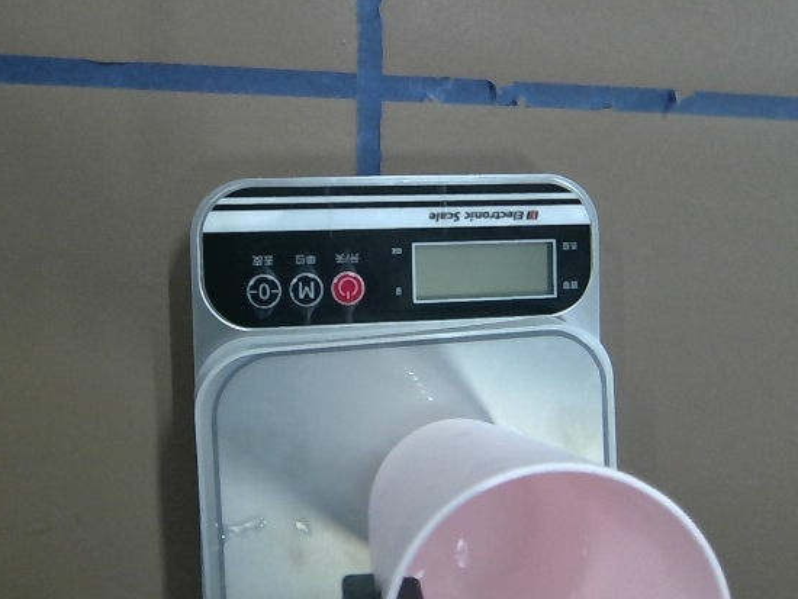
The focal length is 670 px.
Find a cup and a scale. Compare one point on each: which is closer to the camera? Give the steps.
Cup: at (539, 530), depth ≈ 21.7 cm
Scale: at (377, 308), depth ≈ 23.9 cm
Comparison: 21.7 < 23.9
Closer: cup
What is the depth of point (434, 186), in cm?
24.2
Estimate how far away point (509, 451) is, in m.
0.190
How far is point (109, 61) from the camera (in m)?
0.240
